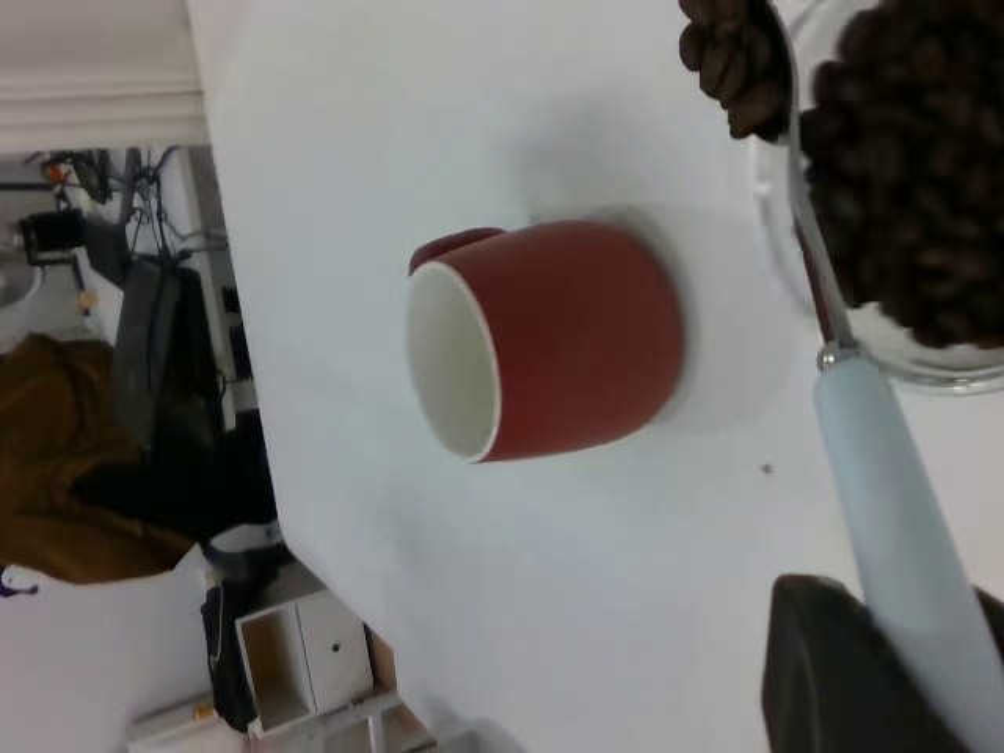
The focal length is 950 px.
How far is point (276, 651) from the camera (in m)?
3.343
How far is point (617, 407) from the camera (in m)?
0.362
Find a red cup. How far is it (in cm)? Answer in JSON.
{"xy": [549, 338], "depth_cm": 33.7}
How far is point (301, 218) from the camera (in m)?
0.722
